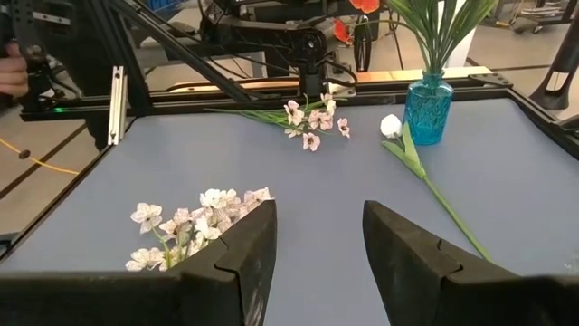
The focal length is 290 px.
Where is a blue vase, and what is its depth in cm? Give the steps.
Pixel: (426, 108)
Edges: (417, 144), (434, 74)
Apparent span = sqrt((434 - 417)^2 + (144 - 74)^2) = 72 px
Physical span ≈ 10.4 cm
Depth = focal length * physical span / apparent span = 290 * 10.4 / 72 = 41.9 cm
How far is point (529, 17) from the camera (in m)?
3.50
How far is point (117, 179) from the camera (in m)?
0.44
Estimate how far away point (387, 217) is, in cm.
8.9
